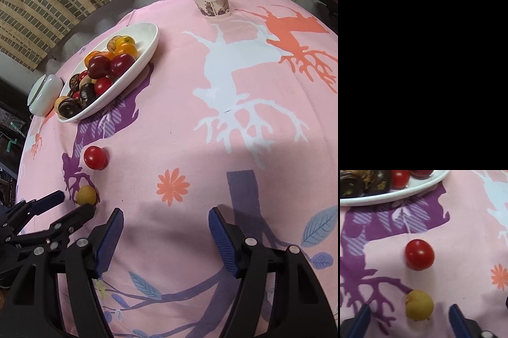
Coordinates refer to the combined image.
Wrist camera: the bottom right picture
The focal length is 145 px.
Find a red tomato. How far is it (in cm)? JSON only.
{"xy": [419, 255], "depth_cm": 13.3}
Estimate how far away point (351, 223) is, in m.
0.16
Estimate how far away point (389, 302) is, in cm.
13.9
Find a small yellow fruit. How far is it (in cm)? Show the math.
Location: (419, 305)
Edges: (419, 289), (419, 320)
Size in the image = 320 - 289 = 31 px
True size ~ 2.8 cm
Distance from the camera = focal length * true size / size in the image = 145 * 2.8 / 31 = 13.1 cm
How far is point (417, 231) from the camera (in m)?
0.17
